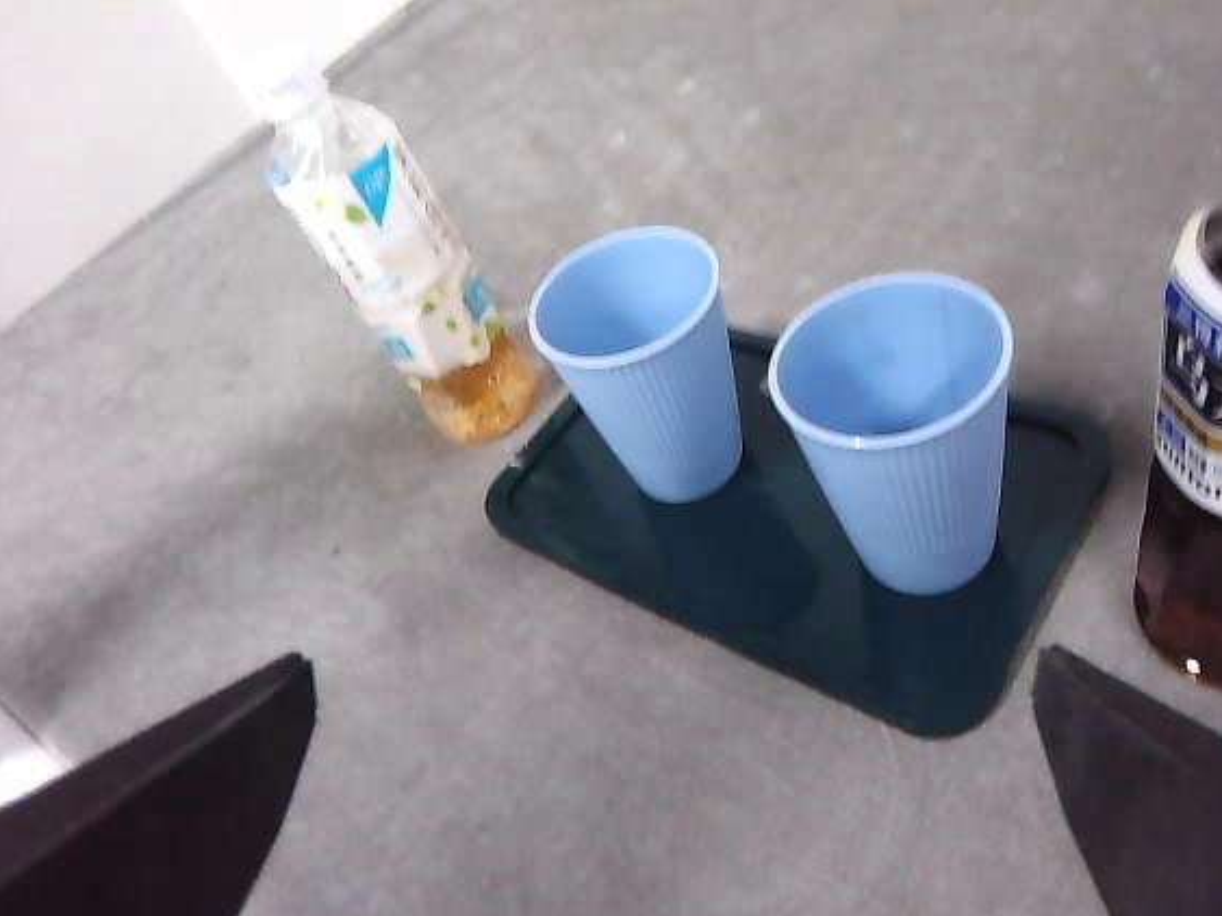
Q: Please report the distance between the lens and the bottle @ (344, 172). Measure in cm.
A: Around 41.9 cm.
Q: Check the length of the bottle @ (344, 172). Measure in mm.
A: Around 210 mm.
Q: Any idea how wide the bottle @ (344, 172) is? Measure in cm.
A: Around 5.8 cm.
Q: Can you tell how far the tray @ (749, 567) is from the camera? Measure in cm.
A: Around 43.0 cm.
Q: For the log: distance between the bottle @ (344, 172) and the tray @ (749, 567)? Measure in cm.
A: Around 24.4 cm.
